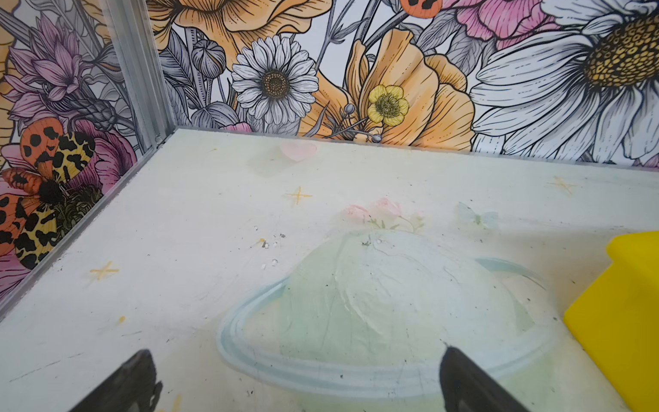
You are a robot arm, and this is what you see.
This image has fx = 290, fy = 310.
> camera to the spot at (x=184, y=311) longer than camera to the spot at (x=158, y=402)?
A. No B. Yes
B.
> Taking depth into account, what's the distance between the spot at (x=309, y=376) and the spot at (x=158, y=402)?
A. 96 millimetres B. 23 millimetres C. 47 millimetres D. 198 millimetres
A.
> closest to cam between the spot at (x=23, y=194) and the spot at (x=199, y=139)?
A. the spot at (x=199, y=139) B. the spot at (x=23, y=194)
B.
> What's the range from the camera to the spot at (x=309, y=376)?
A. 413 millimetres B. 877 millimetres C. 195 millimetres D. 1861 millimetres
C.
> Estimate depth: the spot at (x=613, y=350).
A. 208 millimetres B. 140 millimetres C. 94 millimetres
A.
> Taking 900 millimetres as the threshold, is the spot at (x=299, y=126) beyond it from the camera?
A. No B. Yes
A.
